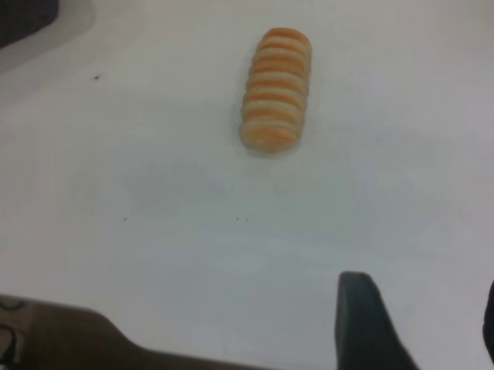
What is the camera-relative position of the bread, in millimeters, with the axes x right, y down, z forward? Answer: (32, -87, 459)
